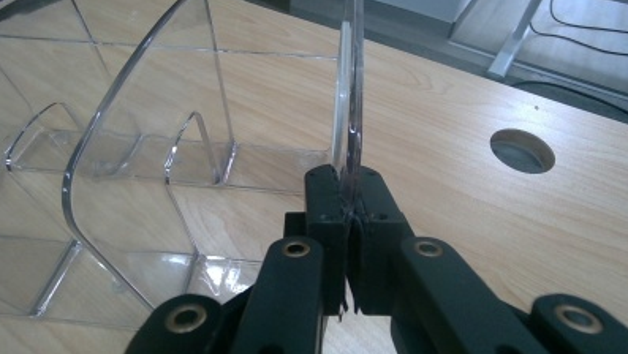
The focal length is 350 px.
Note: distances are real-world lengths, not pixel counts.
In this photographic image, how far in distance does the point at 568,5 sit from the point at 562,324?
2345 mm

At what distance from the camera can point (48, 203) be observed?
23.3cm

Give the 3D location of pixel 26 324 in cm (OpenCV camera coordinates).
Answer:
(-15.9, 8.2, 18.7)

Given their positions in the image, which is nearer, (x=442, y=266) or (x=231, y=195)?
(x=442, y=266)

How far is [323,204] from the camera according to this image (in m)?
0.085

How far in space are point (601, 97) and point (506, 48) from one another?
0.401 metres

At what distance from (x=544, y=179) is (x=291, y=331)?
0.278m

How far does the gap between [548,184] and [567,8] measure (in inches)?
81.75

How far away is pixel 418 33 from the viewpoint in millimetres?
1552

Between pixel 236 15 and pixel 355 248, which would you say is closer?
pixel 355 248

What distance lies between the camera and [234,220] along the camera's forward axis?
229mm

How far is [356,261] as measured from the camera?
8.1 centimetres

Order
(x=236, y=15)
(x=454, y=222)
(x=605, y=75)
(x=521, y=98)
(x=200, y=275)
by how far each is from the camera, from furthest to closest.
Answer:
(x=605, y=75), (x=236, y=15), (x=521, y=98), (x=454, y=222), (x=200, y=275)

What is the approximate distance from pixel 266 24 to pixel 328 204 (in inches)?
14.51

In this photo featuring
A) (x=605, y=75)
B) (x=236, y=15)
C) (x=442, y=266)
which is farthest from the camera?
(x=605, y=75)

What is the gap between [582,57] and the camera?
149.6cm

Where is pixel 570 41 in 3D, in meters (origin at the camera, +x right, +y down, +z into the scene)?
(1.177, -0.622, 1.576)

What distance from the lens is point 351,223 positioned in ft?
0.275

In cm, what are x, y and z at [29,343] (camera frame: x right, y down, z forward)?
(-15.2, 8.9, 18.1)

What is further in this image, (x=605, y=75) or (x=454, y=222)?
(x=605, y=75)

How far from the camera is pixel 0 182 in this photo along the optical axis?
23.9cm

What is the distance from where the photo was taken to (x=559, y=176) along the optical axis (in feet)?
0.870

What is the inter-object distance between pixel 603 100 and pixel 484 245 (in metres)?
1.533
